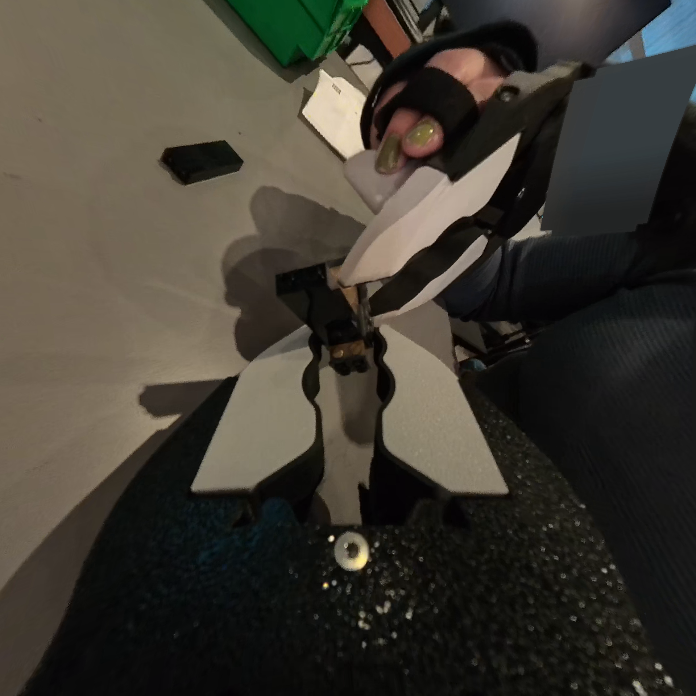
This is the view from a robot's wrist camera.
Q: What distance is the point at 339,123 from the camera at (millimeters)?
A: 314
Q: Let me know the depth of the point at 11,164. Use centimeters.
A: 10.6
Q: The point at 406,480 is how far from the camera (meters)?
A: 0.068
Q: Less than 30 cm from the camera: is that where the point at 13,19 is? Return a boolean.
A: true
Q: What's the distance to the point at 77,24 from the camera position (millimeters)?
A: 151
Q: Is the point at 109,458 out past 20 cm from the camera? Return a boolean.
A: false
